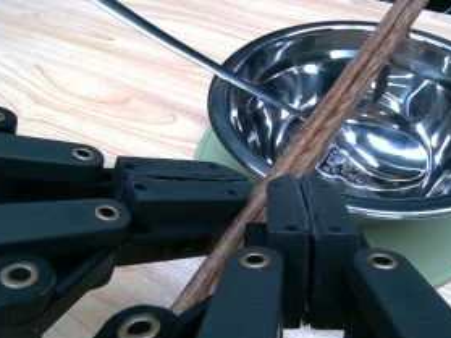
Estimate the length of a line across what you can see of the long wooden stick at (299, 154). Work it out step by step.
Physical size ≈ 1.1 cm
Opposite edges: (289, 147), (315, 167)
Size in the image = √((315 - 289)² + (167 - 147)²) = 33 px
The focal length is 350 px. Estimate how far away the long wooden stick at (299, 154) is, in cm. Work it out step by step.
Depth = focal length × physical size / size in the image = 350 × 1.1 / 33 = 11.7 cm
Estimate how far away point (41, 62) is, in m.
0.27
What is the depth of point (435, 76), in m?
0.18
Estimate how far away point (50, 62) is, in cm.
27.3
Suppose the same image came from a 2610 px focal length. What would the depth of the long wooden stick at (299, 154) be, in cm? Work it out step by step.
Depth = focal length × physical size / size in the image = 2610 × 1.1 / 33 = 87.0 cm
